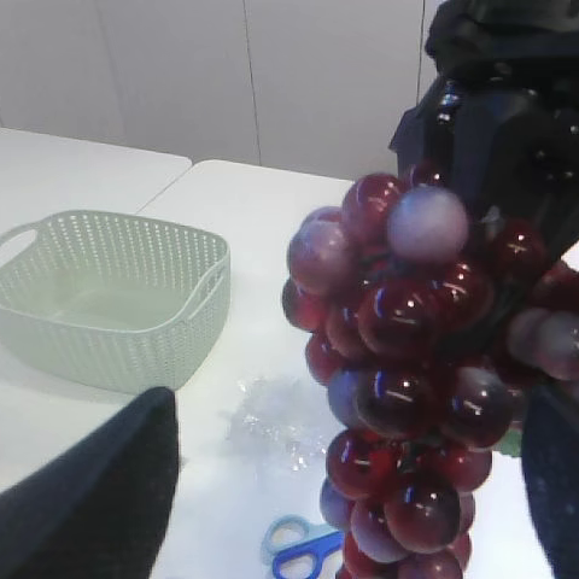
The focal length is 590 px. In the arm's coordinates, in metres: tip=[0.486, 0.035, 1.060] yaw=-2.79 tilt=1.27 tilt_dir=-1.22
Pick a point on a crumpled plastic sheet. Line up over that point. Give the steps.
Crumpled plastic sheet: at (272, 416)
Where the gripper would land: below the picture
Offset right in the picture ≈ -0.062 m
Offset up in the picture ≈ 0.244 m
Picture right, in the arm's axes = (cos(yaw), sin(yaw)) = (cos(-2.79), sin(-2.79)) = (-0.939, -0.344)
Picture up, in the arm's axes = (-sin(yaw), cos(yaw)) = (0.344, -0.939)
Move = offset right · picture right + offset up · picture up = -0.062 · (-0.939, -0.344) + 0.244 · (0.344, -0.939) = (0.142, -0.208) m
Goal = tip + move = (0.486, 0.035) + (0.142, -0.208) = (0.628, -0.173) m
Length of the move = √(0.142² + (-0.208)²) = 0.252 m
Already lined up (within 0.02 m)? 0.252 ≥ 0.02, so no
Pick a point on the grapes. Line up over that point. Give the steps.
Grapes: at (436, 362)
Where the gripper would land: below the picture
Offset right in the picture ≈ 0.024 m
Offset up in the picture ≈ 0.035 m
Picture right, in the arm's axes = (cos(yaw), sin(yaw)) = (cos(-2.79), sin(-2.79)) = (-0.939, -0.344)
Picture up, in the arm's axes = (-sin(yaw), cos(yaw)) = (0.344, -0.939)
Move = offset right · picture right + offset up · picture up = 0.024 · (-0.939, -0.344) + 0.035 · (0.344, -0.939) = (-0.010, -0.041) m
Goal = tip + move = (0.486, 0.035) + (-0.010, -0.041) = (0.476, -0.006) m
Length of the move = √((-0.010)² + (-0.041)²) = 0.042 m
Already lined up (within 0.02 m)? 0.042 ≥ 0.02, so no
